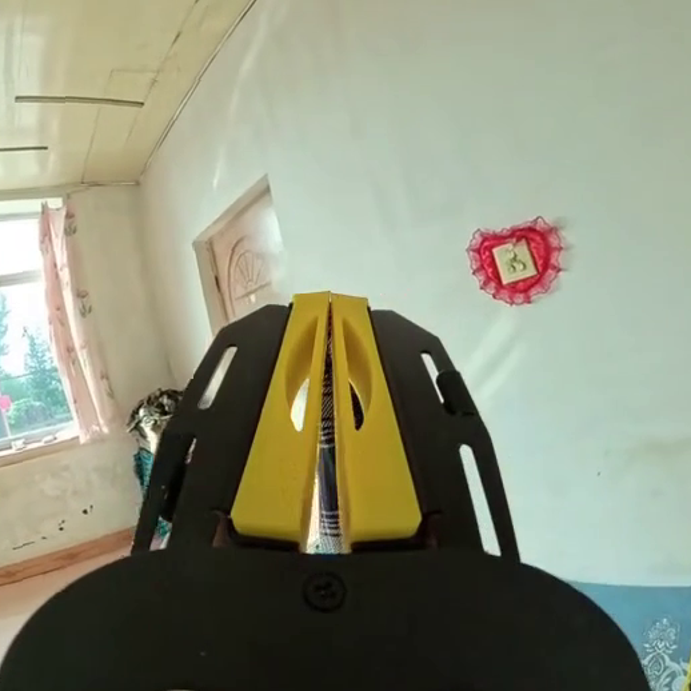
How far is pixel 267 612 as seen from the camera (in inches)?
1.80

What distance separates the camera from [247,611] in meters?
0.045

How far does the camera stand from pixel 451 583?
50 millimetres

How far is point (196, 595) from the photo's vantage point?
0.046 m
